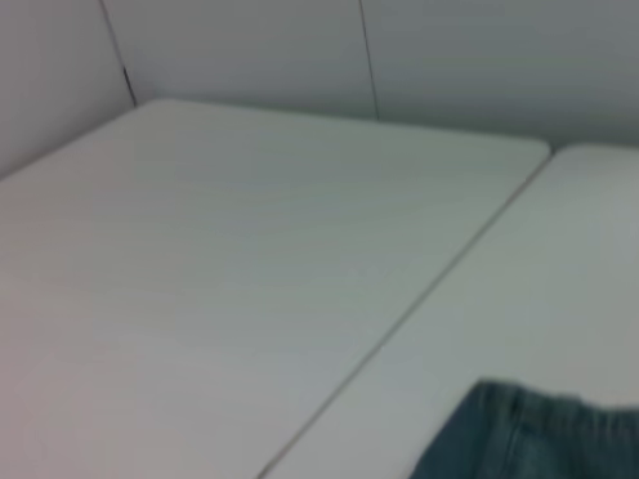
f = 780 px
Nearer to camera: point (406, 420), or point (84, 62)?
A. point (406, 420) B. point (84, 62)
A.
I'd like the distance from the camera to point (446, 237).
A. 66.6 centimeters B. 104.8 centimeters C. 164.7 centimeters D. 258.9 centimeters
A.
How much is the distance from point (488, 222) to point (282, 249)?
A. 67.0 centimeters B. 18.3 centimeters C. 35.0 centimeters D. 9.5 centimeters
B.
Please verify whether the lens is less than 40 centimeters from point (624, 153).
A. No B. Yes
A.
